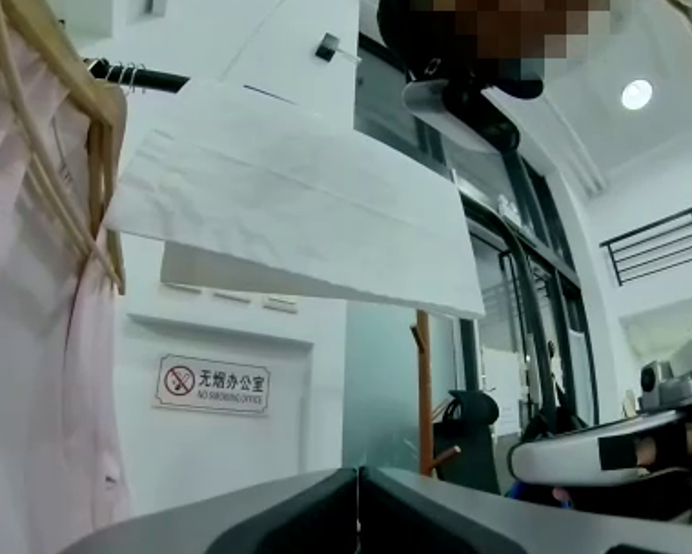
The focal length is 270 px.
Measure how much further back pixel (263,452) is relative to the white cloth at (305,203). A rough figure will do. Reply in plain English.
About 24 centimetres further away.

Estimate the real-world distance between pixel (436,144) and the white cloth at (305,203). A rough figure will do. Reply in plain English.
Roughly 223 centimetres.

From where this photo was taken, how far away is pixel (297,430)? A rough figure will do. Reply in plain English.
I'd say 58 centimetres.

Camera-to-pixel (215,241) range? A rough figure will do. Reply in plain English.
Its depth is about 22 centimetres.

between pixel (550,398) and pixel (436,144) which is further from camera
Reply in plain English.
I'd go with pixel (436,144).

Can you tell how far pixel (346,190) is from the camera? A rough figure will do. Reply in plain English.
About 33 centimetres from the camera.

